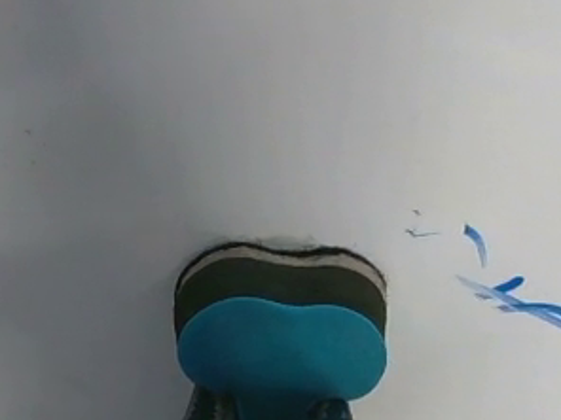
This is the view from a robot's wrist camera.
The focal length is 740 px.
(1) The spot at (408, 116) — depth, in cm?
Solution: 11.8 cm
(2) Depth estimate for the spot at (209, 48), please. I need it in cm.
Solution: 11.2 cm
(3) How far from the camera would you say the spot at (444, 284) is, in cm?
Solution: 13.7 cm
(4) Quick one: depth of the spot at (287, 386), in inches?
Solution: 4.9 in
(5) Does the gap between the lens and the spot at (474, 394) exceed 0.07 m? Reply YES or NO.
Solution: YES
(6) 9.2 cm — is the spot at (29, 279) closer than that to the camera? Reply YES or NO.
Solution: NO
